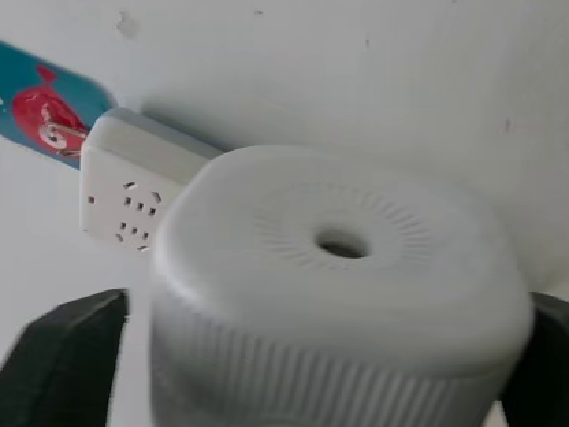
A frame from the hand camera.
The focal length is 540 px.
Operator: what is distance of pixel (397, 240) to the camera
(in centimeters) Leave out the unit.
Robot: 8.7
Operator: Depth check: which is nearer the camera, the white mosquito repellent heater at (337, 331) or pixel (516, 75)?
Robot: white mosquito repellent heater at (337, 331)
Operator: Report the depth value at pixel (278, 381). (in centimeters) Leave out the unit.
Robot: 6.9
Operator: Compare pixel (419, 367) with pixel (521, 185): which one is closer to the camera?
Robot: pixel (419, 367)
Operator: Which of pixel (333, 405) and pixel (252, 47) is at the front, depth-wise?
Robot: pixel (333, 405)
